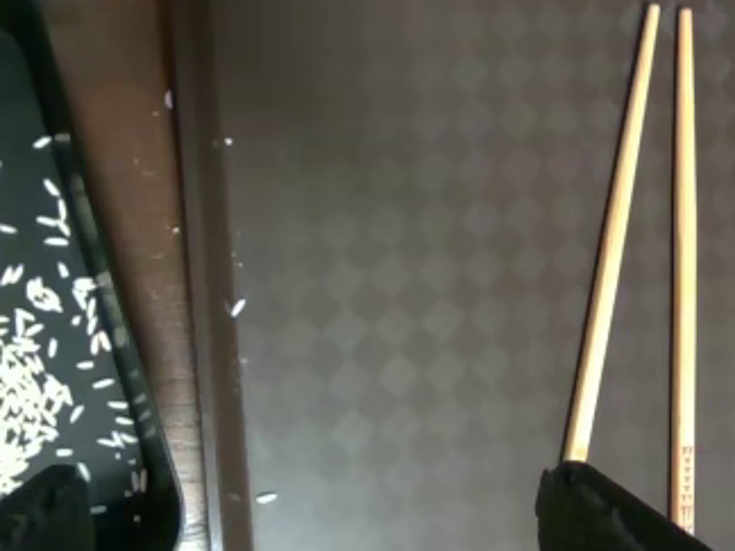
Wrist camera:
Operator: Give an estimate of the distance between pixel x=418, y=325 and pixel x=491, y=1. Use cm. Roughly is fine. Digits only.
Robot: 12
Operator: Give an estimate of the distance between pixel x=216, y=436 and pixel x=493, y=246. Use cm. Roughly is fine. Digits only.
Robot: 12
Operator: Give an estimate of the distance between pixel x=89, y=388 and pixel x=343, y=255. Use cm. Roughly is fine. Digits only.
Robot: 9
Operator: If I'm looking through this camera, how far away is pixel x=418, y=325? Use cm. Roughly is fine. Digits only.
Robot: 26
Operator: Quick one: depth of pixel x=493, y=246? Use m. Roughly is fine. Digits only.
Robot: 0.27
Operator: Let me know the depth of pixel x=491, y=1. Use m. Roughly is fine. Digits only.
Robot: 0.27
